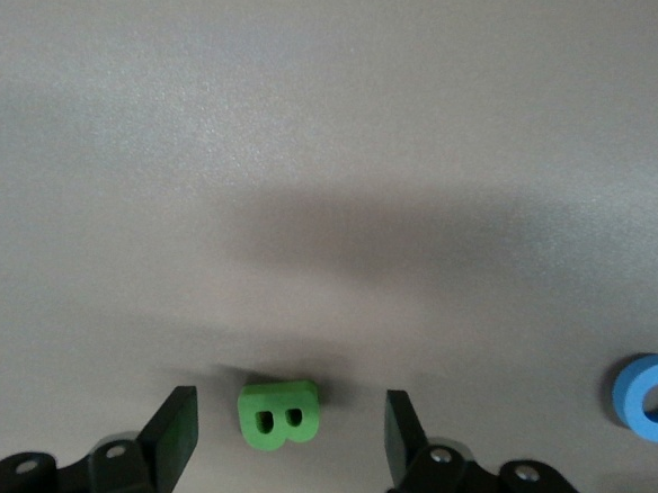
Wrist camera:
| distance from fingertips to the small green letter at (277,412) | 0.7 cm. |
